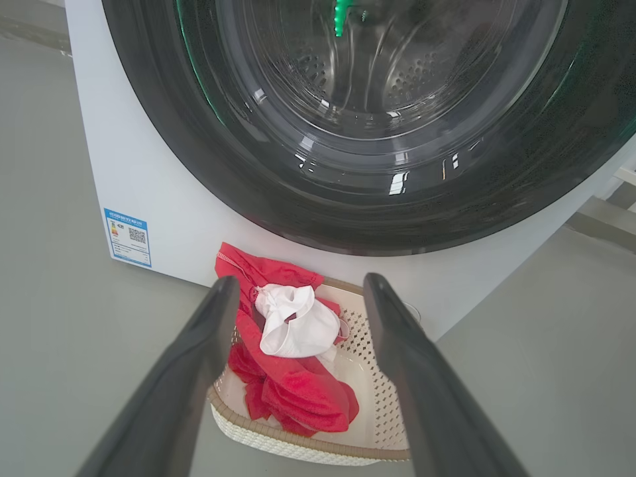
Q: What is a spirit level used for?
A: A spirit level is used to check whether a surface is perfectly horizontal or vertical.
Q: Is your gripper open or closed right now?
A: Open
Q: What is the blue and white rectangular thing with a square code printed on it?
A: A label sticker
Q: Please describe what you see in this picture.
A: A gripper is held above a basket of red and white cloth items on a grey floor, in front of a white washing machine with a round dark-rimmed door.
Q: Which one is deeper in the image, the surface at (246, 57) or the surface at (250, 166)?
A: the surface at (250, 166)
Q: Please report the distance between the lens and the big white washing machine at (154, 198). Use cm.
A: 43.4 cm
Q: From where this photo was taken, how far away is the surface at (541, 192), in cm?
A: 34.8 cm
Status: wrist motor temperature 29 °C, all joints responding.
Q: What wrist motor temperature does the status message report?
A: The wrist motor temperature is reported as 29 °C.
